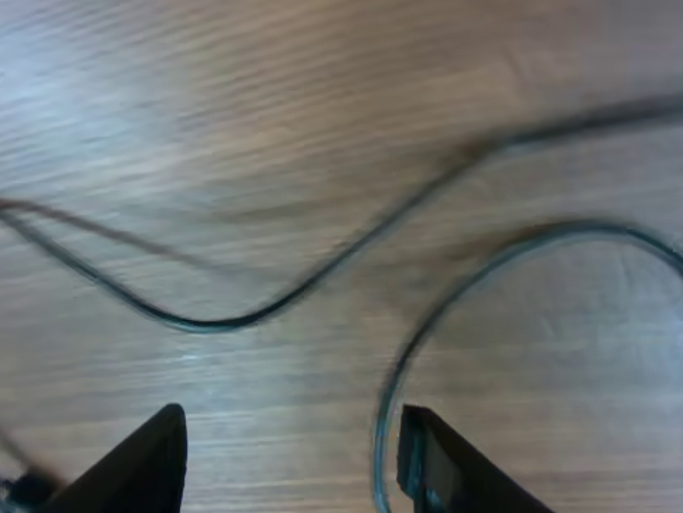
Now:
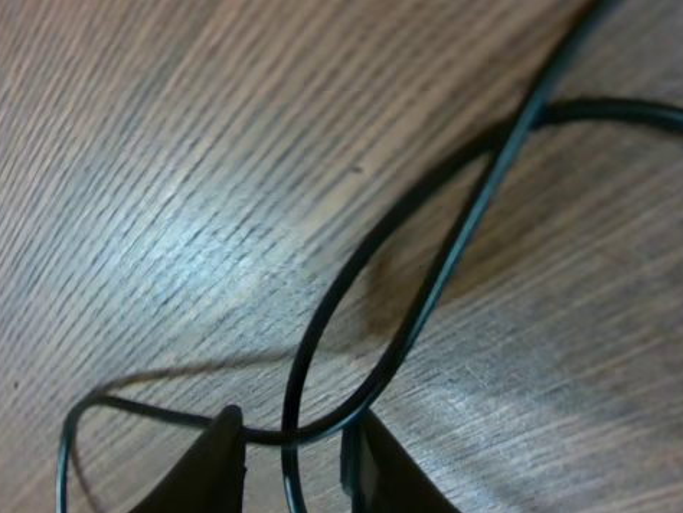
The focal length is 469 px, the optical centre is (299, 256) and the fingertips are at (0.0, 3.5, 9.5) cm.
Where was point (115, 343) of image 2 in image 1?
[16, 151]
